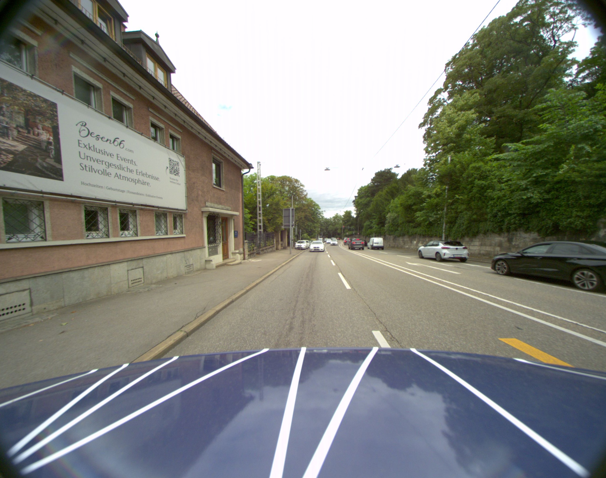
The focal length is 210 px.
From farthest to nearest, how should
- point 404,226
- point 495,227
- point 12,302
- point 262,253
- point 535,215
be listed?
point 404,226 → point 262,253 → point 495,227 → point 535,215 → point 12,302

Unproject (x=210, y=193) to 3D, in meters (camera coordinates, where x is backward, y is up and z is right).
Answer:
(-10.39, 2.33, -4.58)

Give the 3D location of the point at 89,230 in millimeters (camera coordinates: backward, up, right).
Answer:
(-5281, 264, -5333)

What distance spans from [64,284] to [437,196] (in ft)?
81.9

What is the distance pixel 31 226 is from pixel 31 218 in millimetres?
146

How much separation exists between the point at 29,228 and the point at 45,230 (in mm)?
208

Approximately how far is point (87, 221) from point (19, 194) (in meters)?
1.68

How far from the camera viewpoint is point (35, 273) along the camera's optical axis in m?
4.02

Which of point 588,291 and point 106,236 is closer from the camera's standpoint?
point 106,236

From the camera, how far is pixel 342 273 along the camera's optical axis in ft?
32.4

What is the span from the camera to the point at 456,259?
1269 cm

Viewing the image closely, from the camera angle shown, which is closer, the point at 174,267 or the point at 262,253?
the point at 174,267

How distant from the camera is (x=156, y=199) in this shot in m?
6.90

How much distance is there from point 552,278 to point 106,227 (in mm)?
12985

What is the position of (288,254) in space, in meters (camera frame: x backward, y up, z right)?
(-21.62, -1.36, -1.55)

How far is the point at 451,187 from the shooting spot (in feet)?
60.2

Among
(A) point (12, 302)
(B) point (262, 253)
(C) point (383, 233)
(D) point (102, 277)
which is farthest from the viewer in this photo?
(C) point (383, 233)

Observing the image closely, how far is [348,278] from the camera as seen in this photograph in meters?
8.65

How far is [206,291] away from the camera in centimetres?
650

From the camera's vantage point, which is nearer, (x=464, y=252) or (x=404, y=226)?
(x=464, y=252)

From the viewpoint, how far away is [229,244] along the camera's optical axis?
503 inches

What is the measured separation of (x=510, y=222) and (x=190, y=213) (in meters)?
17.5

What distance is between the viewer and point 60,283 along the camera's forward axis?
4.35 meters
